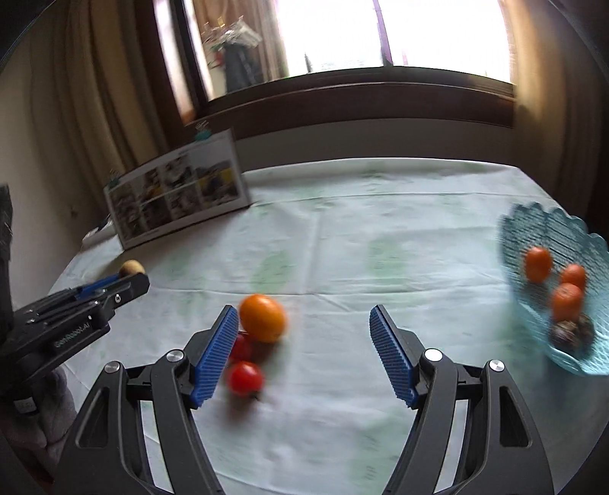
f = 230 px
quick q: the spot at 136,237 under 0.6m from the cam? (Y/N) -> Y
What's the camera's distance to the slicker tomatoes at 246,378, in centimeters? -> That's 14cm.
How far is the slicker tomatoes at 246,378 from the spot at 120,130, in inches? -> Looks like 36in.
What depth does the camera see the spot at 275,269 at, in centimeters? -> It's about 26cm away.
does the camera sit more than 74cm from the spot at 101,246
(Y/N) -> N
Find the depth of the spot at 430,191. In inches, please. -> Around 13in.
